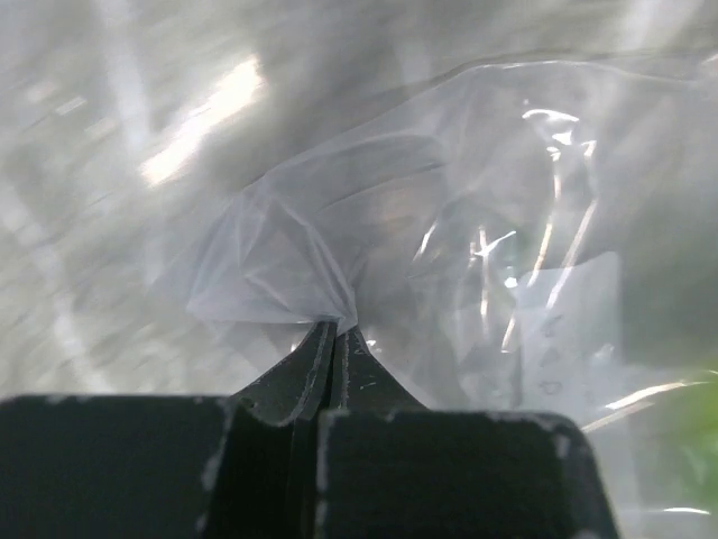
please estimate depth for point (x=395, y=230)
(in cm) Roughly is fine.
14 centimeters
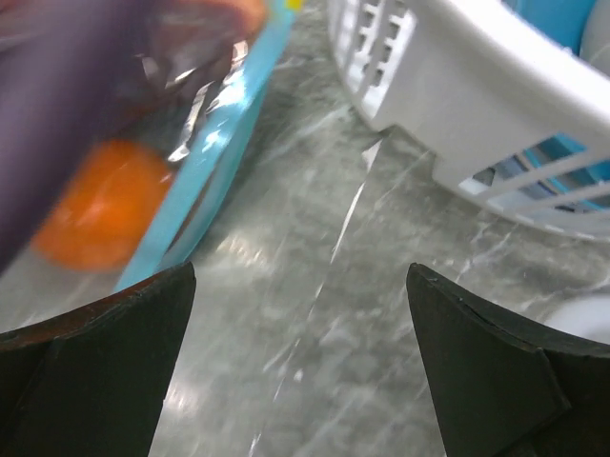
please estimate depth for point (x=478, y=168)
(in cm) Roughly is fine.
21 centimeters
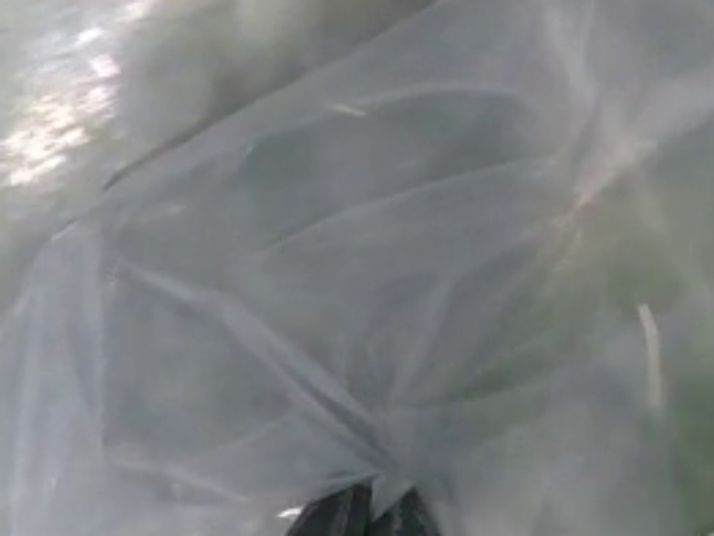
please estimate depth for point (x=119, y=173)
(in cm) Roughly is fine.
14 centimeters
